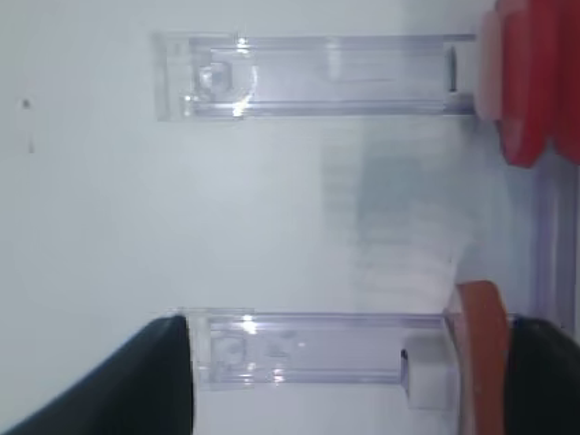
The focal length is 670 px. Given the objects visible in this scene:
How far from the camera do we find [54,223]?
12.80 inches

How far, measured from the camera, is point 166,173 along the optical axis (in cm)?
31.4

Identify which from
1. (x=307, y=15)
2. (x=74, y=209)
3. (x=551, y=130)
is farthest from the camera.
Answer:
(x=74, y=209)

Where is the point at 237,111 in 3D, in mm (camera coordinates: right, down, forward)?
(-24, -48, 304)

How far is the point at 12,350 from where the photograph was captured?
1.118 ft

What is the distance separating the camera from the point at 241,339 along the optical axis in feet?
1.070

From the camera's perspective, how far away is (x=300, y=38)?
294 mm

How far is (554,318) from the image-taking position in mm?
307

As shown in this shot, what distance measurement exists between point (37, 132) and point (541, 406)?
27.5 cm

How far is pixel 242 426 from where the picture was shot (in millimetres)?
335

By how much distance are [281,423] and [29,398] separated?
123mm

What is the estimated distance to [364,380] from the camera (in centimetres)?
32.3

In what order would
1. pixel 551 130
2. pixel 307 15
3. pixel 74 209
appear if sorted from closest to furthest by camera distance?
pixel 551 130 < pixel 307 15 < pixel 74 209

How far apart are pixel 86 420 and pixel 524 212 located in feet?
0.826

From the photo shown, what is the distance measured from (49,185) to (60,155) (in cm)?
1.5

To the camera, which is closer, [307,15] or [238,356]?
[307,15]

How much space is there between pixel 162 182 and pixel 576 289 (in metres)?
0.198

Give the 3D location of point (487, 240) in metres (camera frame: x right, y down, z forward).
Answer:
(0.091, 0.011, 0.304)

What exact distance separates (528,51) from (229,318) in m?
0.185

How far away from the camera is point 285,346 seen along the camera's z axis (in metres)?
0.324

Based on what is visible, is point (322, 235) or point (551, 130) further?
point (322, 235)

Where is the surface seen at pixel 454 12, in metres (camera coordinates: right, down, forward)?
(0.071, -0.089, 0.284)

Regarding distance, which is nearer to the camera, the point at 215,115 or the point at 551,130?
the point at 551,130
